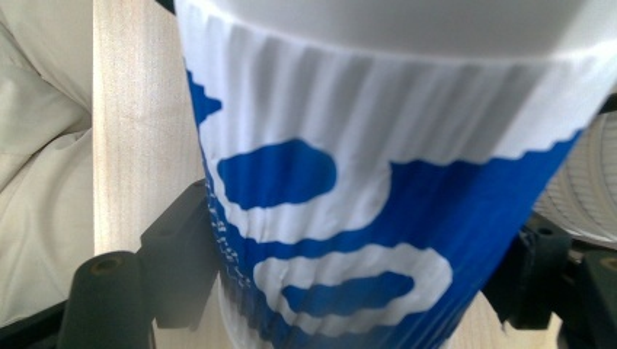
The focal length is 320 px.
1. Straight-line distance, the blue-and-white ribbed cup wall seen at (364, 202) to the spot at pixel (603, 147)?
12.5 cm
2. Estimate how far from the lens the blue-and-white ribbed cup wall seen at (364, 202) is.
4.7 cm
3. Depth-wise, the spot at pixel (480, 103) or the spot at pixel (178, 169): which comes first?
the spot at pixel (480, 103)
4. checking depth order, the spot at pixel (85, 202) or the spot at pixel (536, 300) nearer the camera?
the spot at pixel (536, 300)
5. Tell me how far it is between the spot at pixel (85, 202) and the spot at pixel (480, 103).
27.7 cm
6. whats closer to the camera the spot at pixel (603, 147) or the spot at pixel (149, 268)
the spot at pixel (149, 268)
7. Camera-to-spot at pixel (80, 290) range?
5.6 cm
8. The spot at pixel (149, 268) and the spot at pixel (536, 300): distance?
8.6 cm
